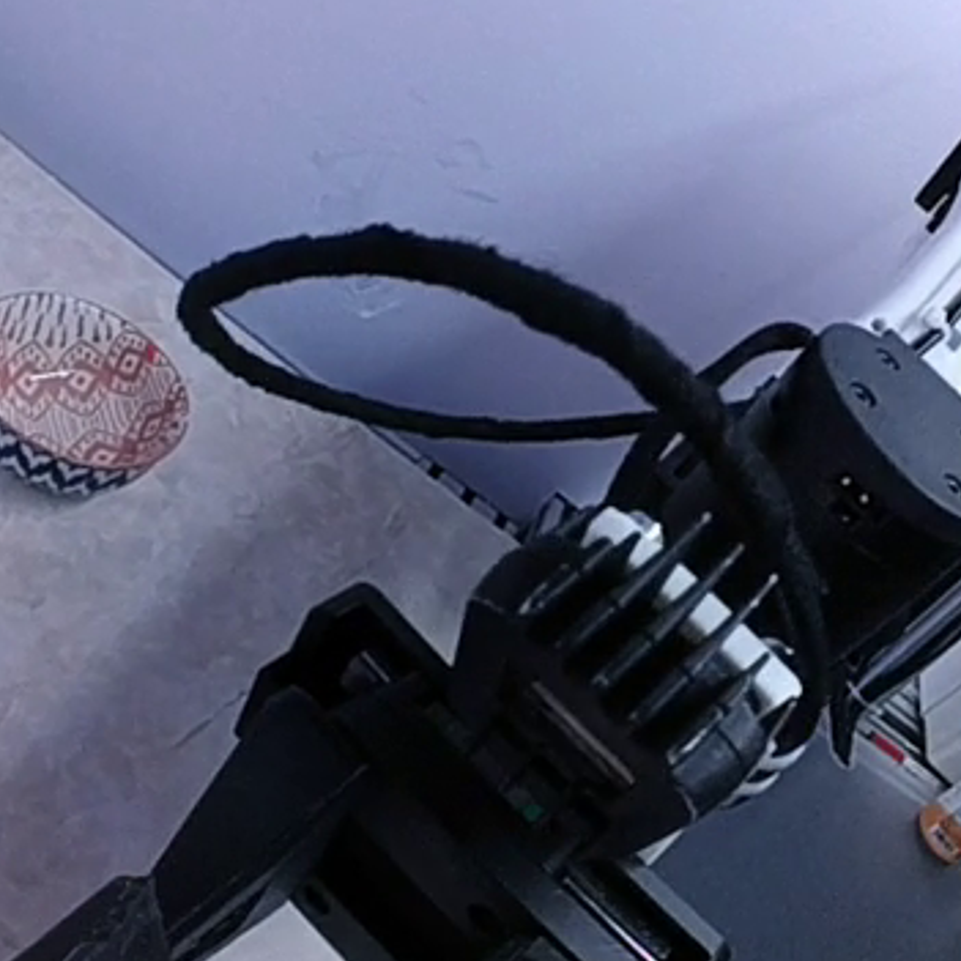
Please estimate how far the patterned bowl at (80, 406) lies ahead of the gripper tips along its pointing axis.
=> 35.7 cm
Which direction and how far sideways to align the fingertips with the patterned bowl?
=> Left by 24.9 cm
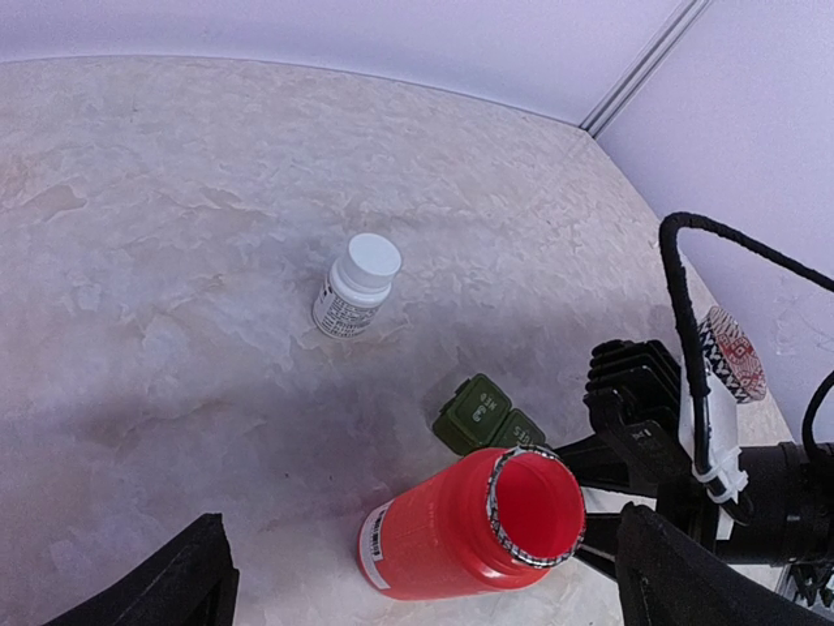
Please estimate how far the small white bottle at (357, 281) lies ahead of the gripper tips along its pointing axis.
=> 14.9 cm
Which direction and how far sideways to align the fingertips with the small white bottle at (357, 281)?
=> Left by 3.1 cm
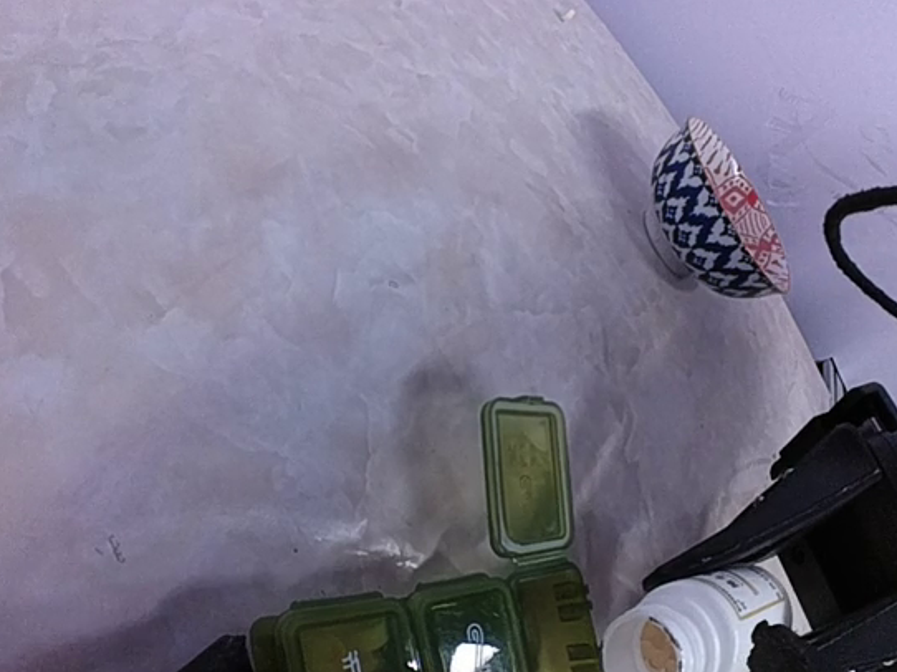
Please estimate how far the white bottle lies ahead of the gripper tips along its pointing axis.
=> 1.6 cm
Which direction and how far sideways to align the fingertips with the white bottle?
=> Right by 4.0 cm
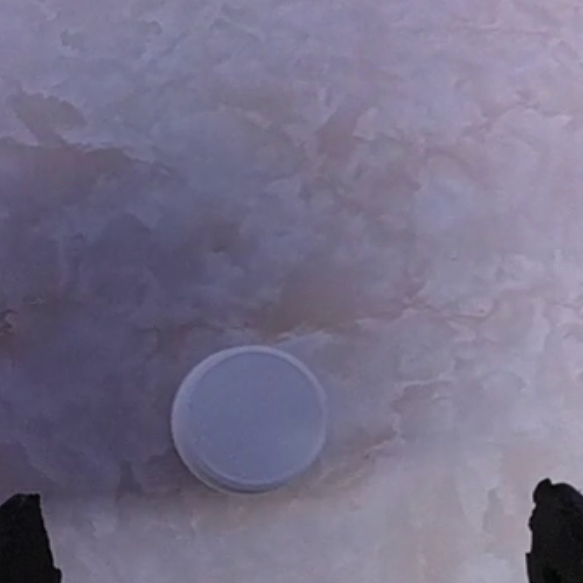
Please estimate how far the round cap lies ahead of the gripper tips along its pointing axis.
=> 2.5 cm
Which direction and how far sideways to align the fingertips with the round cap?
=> Left by 0.7 cm
